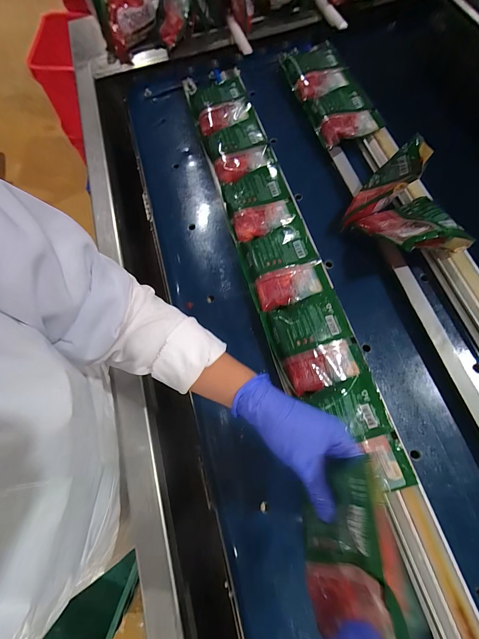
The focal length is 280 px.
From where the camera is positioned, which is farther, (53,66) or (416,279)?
(53,66)

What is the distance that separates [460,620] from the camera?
32.0 cm

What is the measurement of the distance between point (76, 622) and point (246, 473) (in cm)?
88.2

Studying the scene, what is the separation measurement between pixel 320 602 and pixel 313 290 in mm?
371

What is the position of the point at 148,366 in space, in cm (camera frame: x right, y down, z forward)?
(-9.9, 5.2, 30.5)

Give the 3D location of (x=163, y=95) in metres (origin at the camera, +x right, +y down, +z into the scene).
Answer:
(-0.191, -0.563, 0.702)

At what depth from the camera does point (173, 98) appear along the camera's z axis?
69.2 centimetres

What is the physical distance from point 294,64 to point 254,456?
2.767ft

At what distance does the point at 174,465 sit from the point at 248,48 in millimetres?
1093

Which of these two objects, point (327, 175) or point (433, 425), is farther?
point (327, 175)

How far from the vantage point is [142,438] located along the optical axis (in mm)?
401

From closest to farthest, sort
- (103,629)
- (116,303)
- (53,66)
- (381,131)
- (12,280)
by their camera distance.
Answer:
(12,280)
(116,303)
(381,131)
(103,629)
(53,66)

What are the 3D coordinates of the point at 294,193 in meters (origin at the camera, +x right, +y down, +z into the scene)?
(0.110, -0.248, 0.552)

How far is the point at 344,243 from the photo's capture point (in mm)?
506

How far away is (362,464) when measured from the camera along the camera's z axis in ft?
0.77

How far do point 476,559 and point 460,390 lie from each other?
0.21m

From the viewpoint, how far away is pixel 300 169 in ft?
1.90

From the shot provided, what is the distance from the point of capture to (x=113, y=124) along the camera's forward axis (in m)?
0.75

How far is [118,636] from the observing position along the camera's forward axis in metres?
0.91

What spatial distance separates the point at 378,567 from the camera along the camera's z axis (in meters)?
0.19

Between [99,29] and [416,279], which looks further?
[99,29]

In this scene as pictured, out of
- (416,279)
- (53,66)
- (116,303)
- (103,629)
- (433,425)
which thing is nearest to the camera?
(116,303)

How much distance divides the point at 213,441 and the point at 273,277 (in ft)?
0.91
